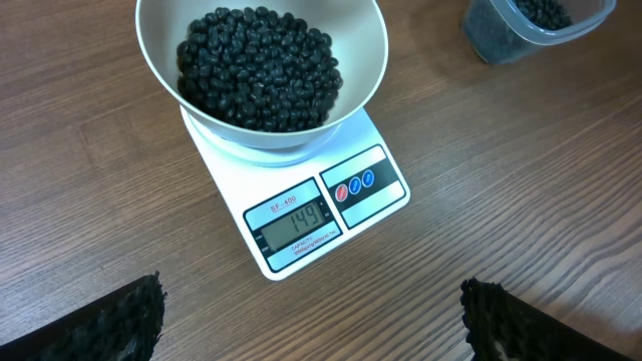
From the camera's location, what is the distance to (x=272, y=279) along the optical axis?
255mm

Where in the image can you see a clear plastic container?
(527, 25)

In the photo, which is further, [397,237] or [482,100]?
[482,100]

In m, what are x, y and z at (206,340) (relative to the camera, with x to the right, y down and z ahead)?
(-0.089, 0.122, 0.246)

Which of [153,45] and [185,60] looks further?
[185,60]

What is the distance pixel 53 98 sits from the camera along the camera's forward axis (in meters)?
0.271

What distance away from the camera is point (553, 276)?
332 millimetres

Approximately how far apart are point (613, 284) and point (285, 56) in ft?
1.353

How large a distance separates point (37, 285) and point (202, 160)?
0.480 ft

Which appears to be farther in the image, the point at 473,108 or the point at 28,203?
the point at 473,108

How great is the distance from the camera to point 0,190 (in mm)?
244

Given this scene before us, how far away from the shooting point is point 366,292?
0.284 meters

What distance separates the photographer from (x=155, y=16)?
0.217m

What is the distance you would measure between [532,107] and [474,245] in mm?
197

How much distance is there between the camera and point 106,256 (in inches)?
9.73

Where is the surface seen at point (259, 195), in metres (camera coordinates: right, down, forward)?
(-0.051, 0.011, 0.263)

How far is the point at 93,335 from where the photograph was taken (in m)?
0.068

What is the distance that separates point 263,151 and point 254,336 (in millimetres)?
145

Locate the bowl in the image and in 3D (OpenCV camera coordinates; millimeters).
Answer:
[370, 72], at (36, -80, 240)
